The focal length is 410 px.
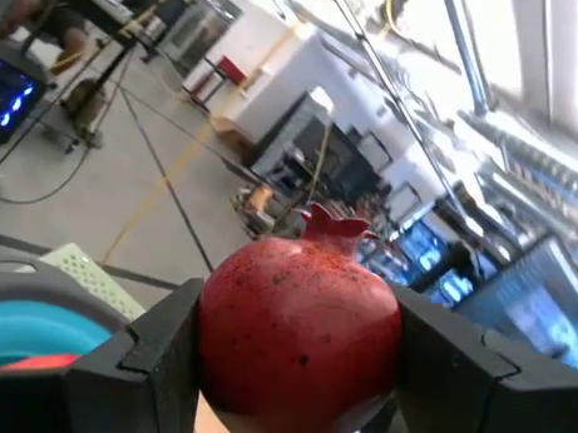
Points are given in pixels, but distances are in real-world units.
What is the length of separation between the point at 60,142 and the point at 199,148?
2678 millimetres

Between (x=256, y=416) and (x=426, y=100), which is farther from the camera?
(x=426, y=100)

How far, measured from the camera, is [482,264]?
121.2 centimetres

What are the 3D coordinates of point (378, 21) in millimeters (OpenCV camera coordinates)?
(1082, -2401, 5114)

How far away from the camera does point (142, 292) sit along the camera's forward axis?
2.355m

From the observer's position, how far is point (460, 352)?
0.225 ft

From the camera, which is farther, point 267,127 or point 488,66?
point 267,127

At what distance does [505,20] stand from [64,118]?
12.782ft

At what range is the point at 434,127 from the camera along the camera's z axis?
17.060 feet

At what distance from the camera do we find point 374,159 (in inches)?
209.19

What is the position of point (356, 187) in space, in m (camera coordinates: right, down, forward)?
(0.847, -0.374, 5.280)

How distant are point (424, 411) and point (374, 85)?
555.6 cm

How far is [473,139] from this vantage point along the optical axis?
5132mm

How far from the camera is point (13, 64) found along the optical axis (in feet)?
6.666

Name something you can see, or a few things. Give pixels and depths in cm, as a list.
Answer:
- small crown [331,228]: 9.6 cm

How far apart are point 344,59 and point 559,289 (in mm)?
4692

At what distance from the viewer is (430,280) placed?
4.145 feet
